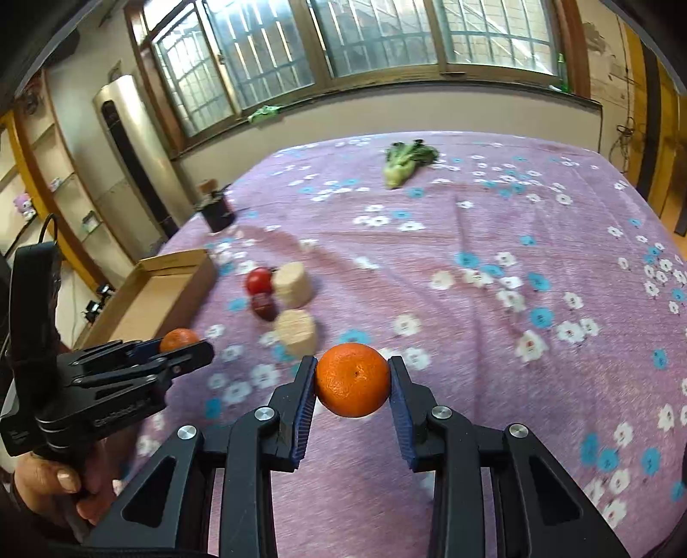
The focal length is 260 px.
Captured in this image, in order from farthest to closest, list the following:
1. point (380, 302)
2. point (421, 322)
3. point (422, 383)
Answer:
1. point (380, 302)
2. point (421, 322)
3. point (422, 383)

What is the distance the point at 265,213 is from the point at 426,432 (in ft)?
1.356

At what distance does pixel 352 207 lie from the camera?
34.3 cm

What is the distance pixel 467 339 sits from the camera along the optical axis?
0.583 ft

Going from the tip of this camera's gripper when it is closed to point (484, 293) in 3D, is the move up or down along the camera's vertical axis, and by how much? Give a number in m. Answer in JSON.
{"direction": "up", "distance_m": 0.038}

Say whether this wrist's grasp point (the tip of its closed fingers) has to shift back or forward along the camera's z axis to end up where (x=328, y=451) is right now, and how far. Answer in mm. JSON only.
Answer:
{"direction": "forward", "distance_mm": 20}

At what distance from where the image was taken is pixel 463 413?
14.4cm

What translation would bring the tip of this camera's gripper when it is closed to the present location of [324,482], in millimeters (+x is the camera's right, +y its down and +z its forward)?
(-17, 80, 6)

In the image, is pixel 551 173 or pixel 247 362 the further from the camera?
pixel 551 173

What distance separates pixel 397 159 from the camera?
0.379 m

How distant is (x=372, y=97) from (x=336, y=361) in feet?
4.298

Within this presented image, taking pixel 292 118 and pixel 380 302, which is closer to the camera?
pixel 380 302

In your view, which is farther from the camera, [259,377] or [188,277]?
[188,277]

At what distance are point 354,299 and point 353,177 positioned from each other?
11.07 inches

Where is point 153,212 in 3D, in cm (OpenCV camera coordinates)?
(-145.6, -61.4, 148.4)

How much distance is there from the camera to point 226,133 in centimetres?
134.0

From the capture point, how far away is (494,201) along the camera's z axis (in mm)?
286

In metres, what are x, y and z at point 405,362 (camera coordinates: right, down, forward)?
(0.039, 0.047, 0.180)

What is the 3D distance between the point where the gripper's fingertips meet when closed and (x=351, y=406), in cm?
3.0

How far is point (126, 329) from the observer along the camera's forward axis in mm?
292

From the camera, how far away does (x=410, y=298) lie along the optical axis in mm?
215

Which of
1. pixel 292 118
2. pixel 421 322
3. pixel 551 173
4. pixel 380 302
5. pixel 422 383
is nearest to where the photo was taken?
pixel 422 383

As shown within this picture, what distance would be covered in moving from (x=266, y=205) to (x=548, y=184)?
0.469 metres

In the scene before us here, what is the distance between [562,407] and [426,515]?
11.0 centimetres

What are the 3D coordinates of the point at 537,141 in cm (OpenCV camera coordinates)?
(42.6, -35.3, 41.2)

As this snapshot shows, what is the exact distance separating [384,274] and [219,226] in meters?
0.333

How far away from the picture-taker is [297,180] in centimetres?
47.7
